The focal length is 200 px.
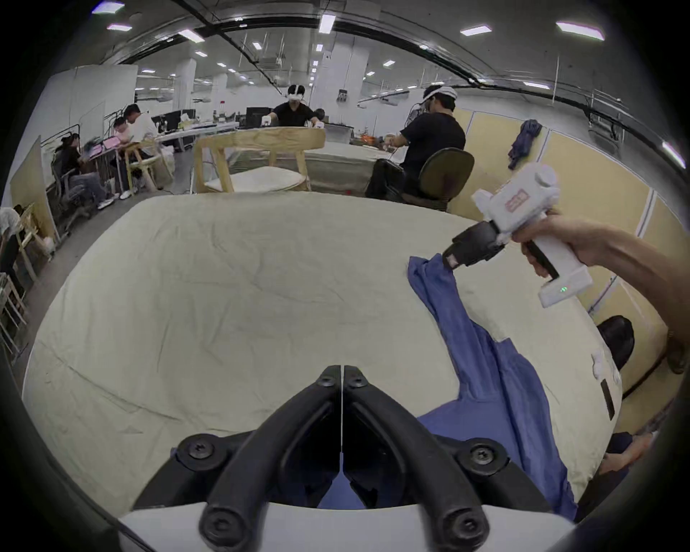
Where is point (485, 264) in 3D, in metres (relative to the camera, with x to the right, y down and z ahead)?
(0.447, -0.041, 0.554)

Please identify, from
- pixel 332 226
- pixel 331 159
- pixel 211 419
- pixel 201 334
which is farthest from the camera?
pixel 331 159

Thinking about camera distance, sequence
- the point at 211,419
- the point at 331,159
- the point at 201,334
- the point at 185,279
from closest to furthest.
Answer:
the point at 211,419 → the point at 201,334 → the point at 185,279 → the point at 331,159

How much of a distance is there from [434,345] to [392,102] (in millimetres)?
7449

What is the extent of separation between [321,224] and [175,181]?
115.01 inches

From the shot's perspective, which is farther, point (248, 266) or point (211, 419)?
point (248, 266)

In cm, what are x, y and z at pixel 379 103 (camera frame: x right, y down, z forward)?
(106.4, -539.9, 479.9)

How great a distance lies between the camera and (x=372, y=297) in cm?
35.9

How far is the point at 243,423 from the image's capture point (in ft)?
0.56

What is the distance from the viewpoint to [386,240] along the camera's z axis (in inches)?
20.50

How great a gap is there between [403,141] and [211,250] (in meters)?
1.38

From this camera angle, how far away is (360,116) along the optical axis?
496.3 centimetres

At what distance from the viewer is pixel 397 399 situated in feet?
0.75

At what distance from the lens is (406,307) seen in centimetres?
35.6

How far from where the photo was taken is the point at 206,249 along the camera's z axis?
0.37 m

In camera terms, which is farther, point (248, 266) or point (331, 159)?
point (331, 159)

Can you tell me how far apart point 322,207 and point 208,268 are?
392 millimetres

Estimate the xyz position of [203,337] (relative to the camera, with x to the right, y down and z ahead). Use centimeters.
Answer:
(-20.1, 8.5, 23.6)

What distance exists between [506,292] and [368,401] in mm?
587

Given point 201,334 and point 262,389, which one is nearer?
point 262,389

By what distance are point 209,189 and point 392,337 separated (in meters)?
0.94

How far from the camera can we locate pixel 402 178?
4.088 feet

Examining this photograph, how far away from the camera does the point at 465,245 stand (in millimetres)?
283
